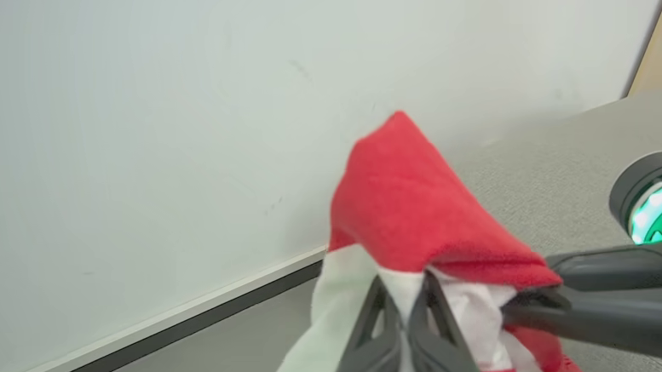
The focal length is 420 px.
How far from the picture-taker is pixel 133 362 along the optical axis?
73.9cm

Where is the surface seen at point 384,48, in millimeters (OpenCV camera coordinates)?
(97, -234, 749)

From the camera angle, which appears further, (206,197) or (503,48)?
(503,48)

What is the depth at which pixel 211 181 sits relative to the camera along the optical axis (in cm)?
67.6

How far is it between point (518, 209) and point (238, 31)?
43.7 centimetres

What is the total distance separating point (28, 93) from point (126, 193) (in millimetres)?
157

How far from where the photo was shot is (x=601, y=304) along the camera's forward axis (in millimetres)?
114

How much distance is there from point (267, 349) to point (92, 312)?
285 mm

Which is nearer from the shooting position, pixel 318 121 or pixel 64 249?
pixel 64 249

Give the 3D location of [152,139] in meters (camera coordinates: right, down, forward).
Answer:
(-0.233, -0.059, 0.606)

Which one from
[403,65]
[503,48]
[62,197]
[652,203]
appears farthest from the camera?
[503,48]

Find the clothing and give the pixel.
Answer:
(407,197)

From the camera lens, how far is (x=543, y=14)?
0.936m

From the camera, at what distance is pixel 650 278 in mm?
123

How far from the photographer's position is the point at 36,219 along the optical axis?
567 millimetres

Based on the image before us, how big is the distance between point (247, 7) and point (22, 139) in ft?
1.024

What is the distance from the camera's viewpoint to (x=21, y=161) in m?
0.537

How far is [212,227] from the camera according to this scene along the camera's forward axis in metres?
0.708
